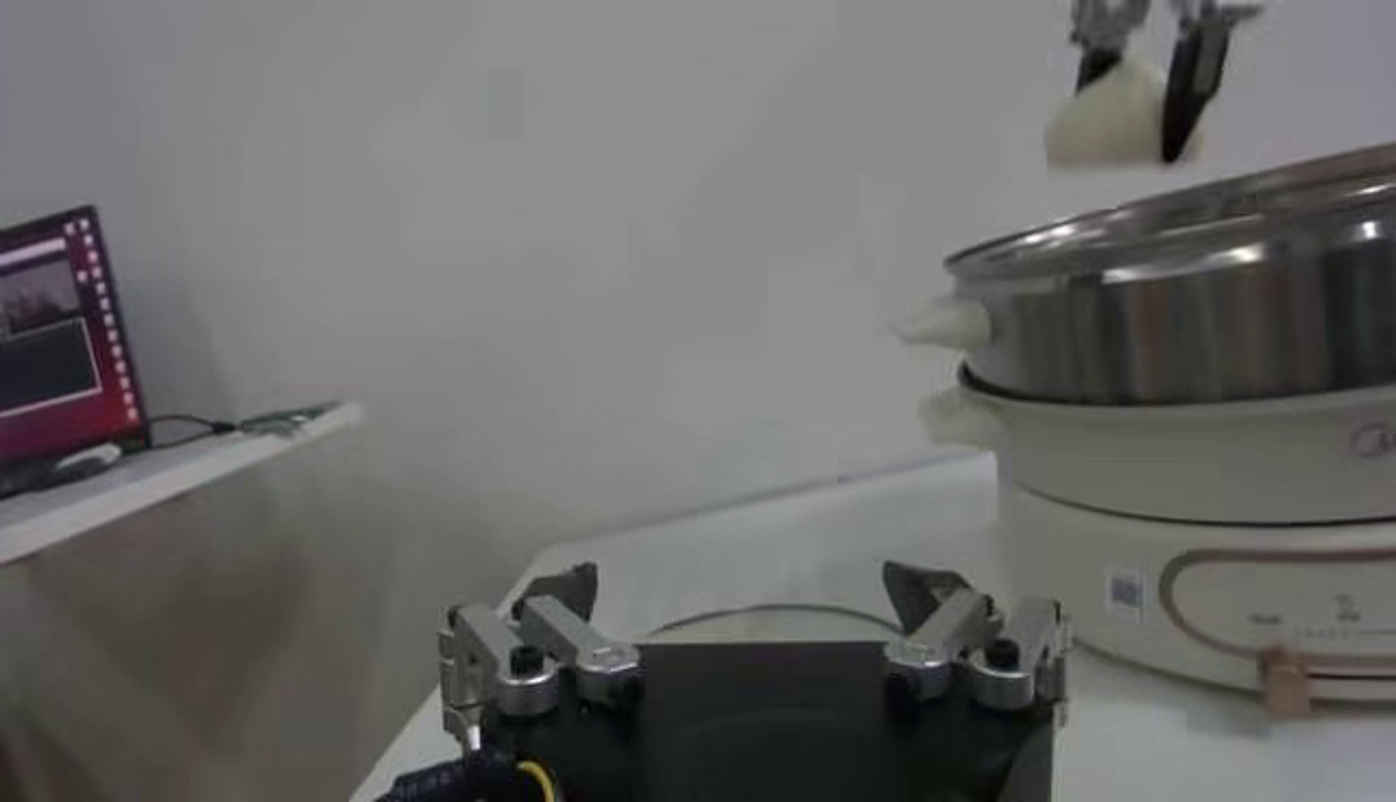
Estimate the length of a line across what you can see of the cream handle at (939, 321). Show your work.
Actual size: about 4.5 cm
Opposite edges: (909, 317), (991, 328)
Apparent size = sqrt((991 - 909)^2 + (328 - 317)^2) = 83 px
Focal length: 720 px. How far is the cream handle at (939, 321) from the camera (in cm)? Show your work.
Depth = focal length * actual size / apparent size = 720 * 4.5 / 83 = 39.0 cm
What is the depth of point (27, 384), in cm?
75.0
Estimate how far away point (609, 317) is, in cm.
75.1
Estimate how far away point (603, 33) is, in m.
0.686
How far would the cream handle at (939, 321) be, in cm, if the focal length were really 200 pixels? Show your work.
Depth = focal length * actual size / apparent size = 200 * 4.5 / 83 = 10.8 cm
